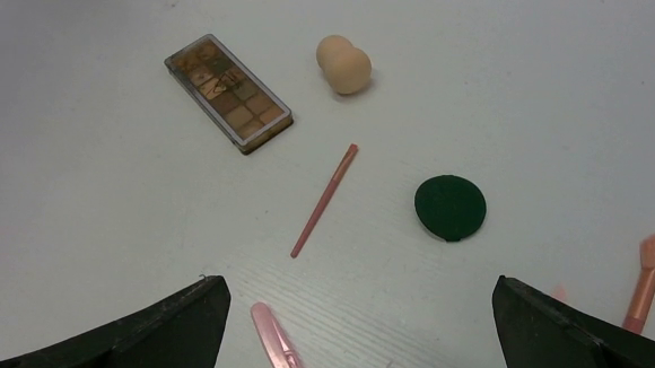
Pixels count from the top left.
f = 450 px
**Question:** Looking through the back of a transparency of this image, is the dark-red pencil seen at (325, 200) on the left or right of the dark-green compact seen at (451, 207)?
**Answer:** right

**Question:** If one person said the pink brush seen at (648, 277) is left of the dark-red pencil seen at (325, 200) and another said the dark-red pencil seen at (325, 200) is left of the pink brush seen at (648, 277), which claim would be right, the second claim or the first claim?
**Answer:** the second claim

**Question:** On the horizontal interval spanning the centers of the dark-green compact seen at (451, 207) and the pink brush seen at (648, 277), which end, right or left, is the dark-green compact seen at (451, 207) at?
**Answer:** left

